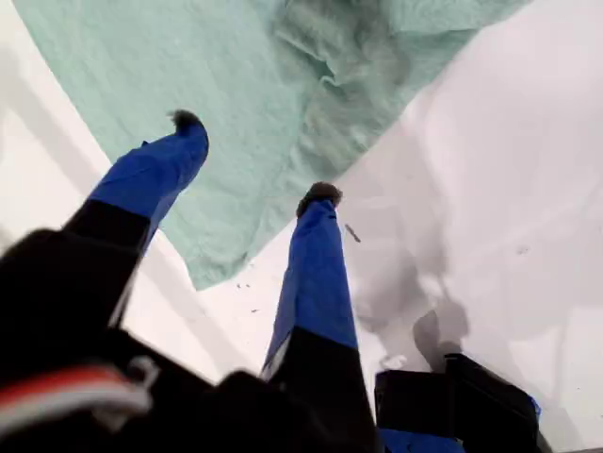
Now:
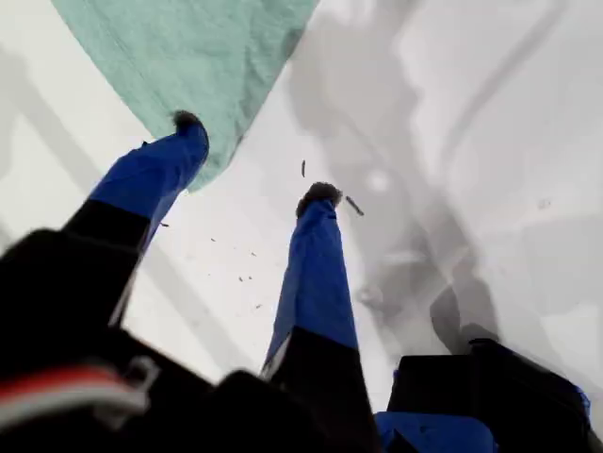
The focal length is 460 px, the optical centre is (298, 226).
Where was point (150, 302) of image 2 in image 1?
[148, 301]
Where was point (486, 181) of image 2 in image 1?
[472, 229]
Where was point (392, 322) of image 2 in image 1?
[378, 332]
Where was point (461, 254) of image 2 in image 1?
[444, 283]
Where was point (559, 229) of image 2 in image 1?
[530, 275]
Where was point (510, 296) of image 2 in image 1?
[484, 323]
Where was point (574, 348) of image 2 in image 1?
[533, 368]
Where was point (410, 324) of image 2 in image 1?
[394, 335]
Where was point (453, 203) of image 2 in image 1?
[442, 242]
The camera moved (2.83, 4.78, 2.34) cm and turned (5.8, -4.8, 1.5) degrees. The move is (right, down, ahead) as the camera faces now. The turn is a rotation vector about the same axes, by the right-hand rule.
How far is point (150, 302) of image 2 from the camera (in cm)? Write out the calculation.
Same point in image 1: (148, 301)
Lens distortion: small
Corrected for the turn = (148, 301) rotated by (-5.8, 4.8, -1.5) degrees = (189, 351)
Disparity in y = 351 - 302 = 49 px
Pixels from centre = 351 - 226 = 125 px
Depth = (focal length · move down - pixels from centre · move ahead) / disparity = (460 · 4.78 - 125 · 2.34) / 49 = (2198.8 - 292.5) / 49 = 1906.3 / 49 = 38.9 cm
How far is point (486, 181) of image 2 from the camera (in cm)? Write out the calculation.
Same point in image 1: (472, 229)
Lens distortion: small
Corrected for the turn = (472, 229) rotated by (-5.8, 4.8, -1.5) degrees = (519, 271)
Disparity in y = 271 - 181 = 90 px
Pixels from centre = 271 - 226 = 45 px
Depth = (focal length · move down - pixels from centre · move ahead) / disparity = (460 · 4.78 - 45 · 2.34) / 90 = (2198.8 - 105.3) / 90 = 2093.5 / 90 = 23.3 cm
